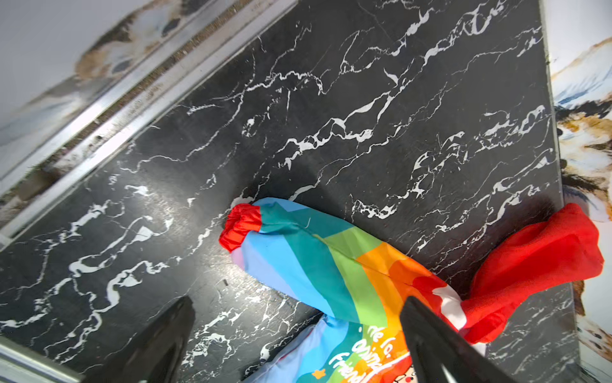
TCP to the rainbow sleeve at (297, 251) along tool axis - 105 mm
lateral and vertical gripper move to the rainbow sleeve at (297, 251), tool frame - left by 2 mm, then down by 65 mm
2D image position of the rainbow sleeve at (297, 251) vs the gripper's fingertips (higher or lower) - higher
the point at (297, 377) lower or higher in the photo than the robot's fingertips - lower
